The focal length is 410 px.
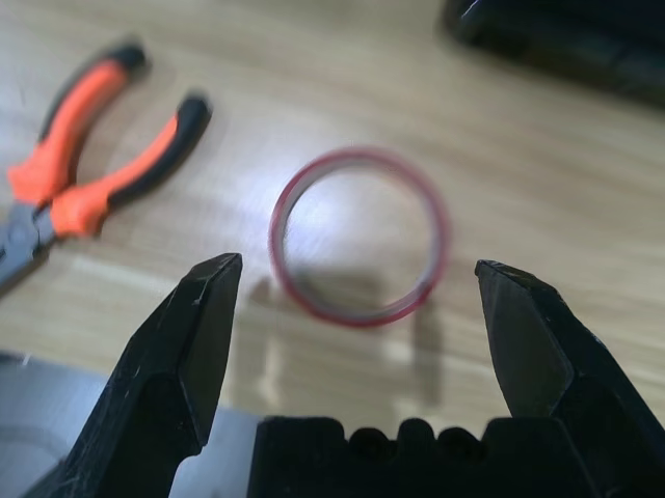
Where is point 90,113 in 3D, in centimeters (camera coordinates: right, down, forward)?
(-11.4, -6.8, 20.4)

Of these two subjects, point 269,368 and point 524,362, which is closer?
point 524,362

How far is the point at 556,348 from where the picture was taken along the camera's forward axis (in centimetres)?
8.3

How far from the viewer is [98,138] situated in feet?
0.669

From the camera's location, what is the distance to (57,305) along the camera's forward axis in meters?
0.200

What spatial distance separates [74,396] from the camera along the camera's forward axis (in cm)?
19.9

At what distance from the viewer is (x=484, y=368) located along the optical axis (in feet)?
0.697

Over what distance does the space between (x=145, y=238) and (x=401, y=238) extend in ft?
0.417

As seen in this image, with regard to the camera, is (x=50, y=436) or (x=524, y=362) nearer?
(x=524, y=362)

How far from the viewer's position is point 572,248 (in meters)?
0.217

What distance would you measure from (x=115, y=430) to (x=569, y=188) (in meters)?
0.231

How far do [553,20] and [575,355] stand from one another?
0.575ft

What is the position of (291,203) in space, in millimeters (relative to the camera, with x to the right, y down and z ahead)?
(-16, -23, 208)

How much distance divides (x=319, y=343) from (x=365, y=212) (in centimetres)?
7.0

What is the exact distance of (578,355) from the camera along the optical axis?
81mm

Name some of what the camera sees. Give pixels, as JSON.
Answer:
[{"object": "ring", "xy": [277, 233]}]

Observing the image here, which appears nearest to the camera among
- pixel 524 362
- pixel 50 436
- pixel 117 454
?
pixel 117 454

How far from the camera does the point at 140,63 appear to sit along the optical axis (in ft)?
0.672
